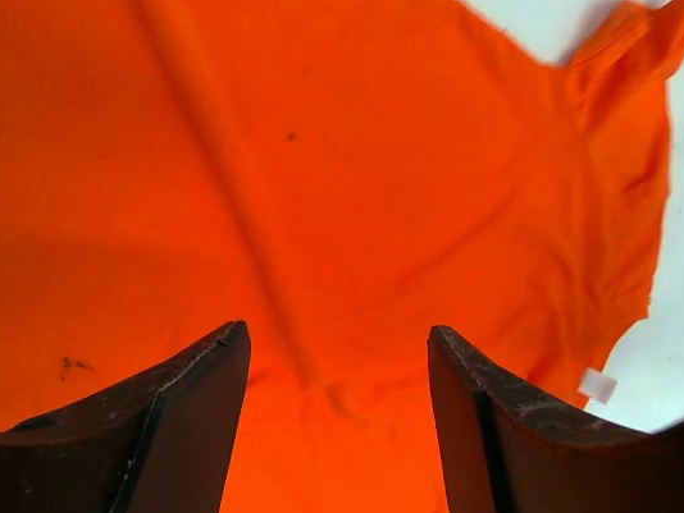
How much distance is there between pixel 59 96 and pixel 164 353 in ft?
0.438

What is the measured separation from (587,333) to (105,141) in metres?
0.433

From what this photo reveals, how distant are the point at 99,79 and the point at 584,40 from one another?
352mm

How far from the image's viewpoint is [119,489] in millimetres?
70

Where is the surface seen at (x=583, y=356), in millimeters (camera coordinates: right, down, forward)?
(233, 97, 474)

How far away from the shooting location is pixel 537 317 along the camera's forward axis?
0.427 metres

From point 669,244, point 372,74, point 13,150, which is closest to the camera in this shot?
point 13,150

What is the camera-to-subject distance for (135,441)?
0.076 m

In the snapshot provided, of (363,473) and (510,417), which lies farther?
(363,473)

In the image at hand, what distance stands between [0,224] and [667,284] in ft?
1.989

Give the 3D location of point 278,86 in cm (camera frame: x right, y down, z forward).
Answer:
(-3.4, -9.1, 27.5)

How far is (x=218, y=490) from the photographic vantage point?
116mm

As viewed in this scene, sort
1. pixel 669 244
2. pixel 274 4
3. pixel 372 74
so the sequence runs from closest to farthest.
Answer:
pixel 274 4, pixel 372 74, pixel 669 244

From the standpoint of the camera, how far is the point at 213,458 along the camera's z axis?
0.374ft

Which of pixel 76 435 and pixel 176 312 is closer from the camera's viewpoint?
pixel 76 435

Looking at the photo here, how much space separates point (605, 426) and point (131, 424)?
0.072 m

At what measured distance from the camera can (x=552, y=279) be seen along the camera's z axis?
0.425 meters

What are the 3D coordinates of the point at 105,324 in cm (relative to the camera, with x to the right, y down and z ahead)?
(-11.8, 3.4, 25.2)

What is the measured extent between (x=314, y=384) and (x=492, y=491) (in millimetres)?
253

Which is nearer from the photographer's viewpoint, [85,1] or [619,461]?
[619,461]

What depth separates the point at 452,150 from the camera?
1.134 ft

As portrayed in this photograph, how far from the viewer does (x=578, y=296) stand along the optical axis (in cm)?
44.9

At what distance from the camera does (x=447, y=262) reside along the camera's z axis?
36.3 centimetres
